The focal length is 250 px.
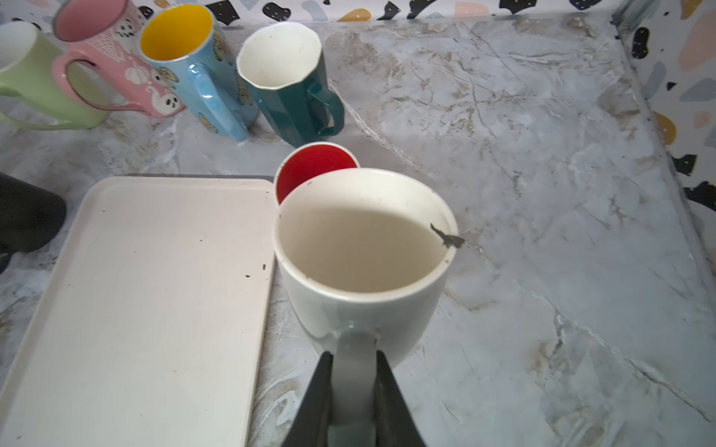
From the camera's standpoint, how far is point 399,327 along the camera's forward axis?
91 millimetres

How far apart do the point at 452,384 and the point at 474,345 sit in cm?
4.1

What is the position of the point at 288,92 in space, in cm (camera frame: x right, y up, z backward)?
(-6.0, 11.3, -23.5)

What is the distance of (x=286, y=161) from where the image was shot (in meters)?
0.24

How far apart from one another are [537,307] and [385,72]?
1.126ft

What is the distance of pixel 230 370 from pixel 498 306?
0.933 ft

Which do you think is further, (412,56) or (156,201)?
(412,56)

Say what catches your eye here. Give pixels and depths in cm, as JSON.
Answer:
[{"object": "handle", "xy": [354, 390], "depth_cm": 7.2}]

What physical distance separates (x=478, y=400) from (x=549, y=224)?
7.59 inches

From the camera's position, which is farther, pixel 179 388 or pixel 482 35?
pixel 482 35

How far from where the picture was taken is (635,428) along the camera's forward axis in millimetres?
221

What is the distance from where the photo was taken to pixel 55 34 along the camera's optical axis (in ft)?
0.90

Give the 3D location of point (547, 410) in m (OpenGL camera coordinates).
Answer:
(0.179, -0.163, -0.230)

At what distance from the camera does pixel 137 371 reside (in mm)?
267

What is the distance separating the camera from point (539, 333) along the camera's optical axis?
0.820ft

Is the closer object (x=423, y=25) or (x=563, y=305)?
(x=563, y=305)

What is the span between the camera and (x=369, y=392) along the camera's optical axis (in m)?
0.07

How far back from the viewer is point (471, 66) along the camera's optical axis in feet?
1.20
